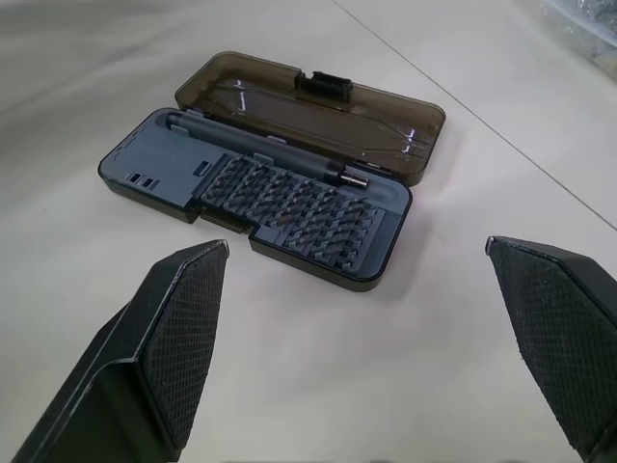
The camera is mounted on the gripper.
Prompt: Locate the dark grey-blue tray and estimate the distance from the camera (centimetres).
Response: (290, 206), 23.6 cm

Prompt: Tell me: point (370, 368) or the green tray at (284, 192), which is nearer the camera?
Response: I don't see any green tray in this image.

